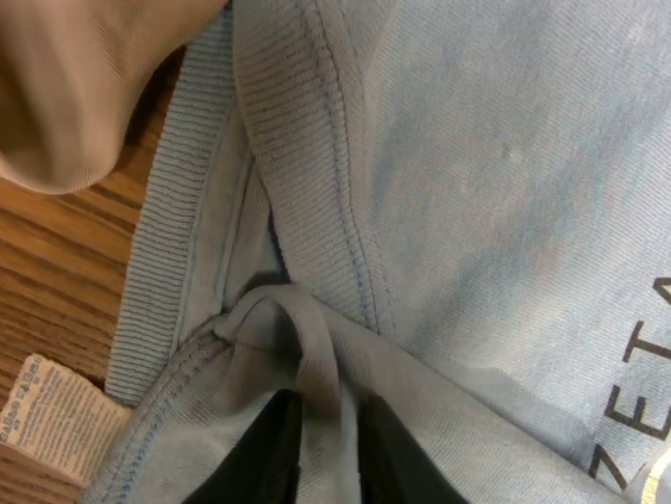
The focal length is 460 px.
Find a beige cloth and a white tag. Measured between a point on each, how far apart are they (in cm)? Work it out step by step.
Beige cloth: pixel (24, 84), depth ~ 8.3 cm
White tag: pixel (51, 419), depth ~ 11.2 cm
Gap in the image plane ~ 7.3 cm
Depth gap = 11.2 - 8.3 = 2.9 cm
Straight-line distance = sqrt(gap in the image plane**2 + depth gap**2) = sqrt(7.3**2 + 2.9**2) = 7.9 cm
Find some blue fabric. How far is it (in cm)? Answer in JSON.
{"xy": [325, 378], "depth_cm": 9.5}
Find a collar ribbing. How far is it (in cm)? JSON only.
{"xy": [171, 240], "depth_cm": 10.2}
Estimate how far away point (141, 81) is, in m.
0.083
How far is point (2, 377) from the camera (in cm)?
10.9
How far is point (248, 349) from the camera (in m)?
0.104
